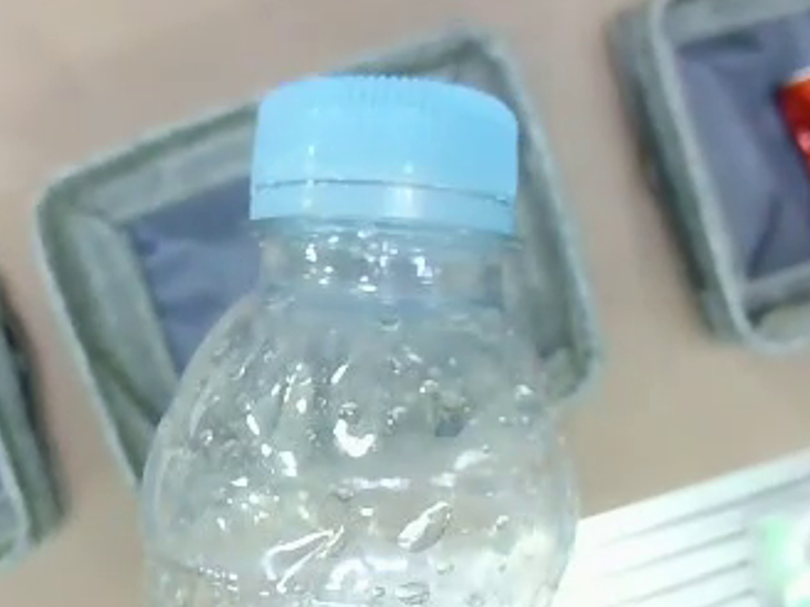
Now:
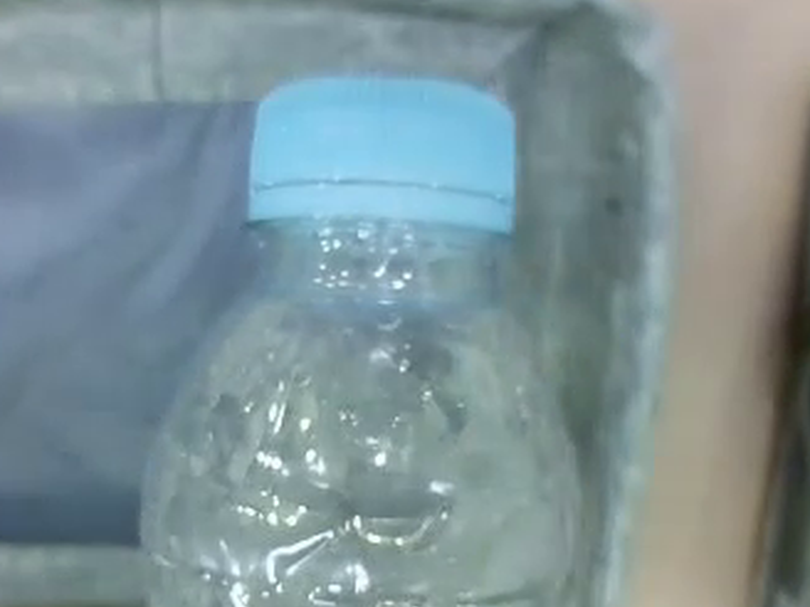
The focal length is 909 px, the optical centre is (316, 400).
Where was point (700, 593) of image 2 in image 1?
[666, 318]
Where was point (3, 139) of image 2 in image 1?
[218, 203]
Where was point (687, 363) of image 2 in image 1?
[597, 194]
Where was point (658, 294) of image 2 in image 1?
[542, 145]
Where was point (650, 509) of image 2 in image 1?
[614, 279]
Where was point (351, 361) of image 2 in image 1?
moved
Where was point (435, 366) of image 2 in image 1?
moved
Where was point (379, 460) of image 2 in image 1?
moved
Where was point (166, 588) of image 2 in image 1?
on the gripper
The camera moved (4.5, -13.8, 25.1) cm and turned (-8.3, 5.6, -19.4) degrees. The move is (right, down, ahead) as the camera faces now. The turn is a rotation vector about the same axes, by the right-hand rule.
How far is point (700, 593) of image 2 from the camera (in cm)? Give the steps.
Match in image 1: (666, 318)
Lens distortion: too large to triangulate
Estimated depth ≈ 32.0 cm
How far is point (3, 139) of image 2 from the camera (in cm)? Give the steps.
Match in image 1: (218, 203)
Lens distortion: too large to triangulate
Estimated depth ≈ 27.4 cm
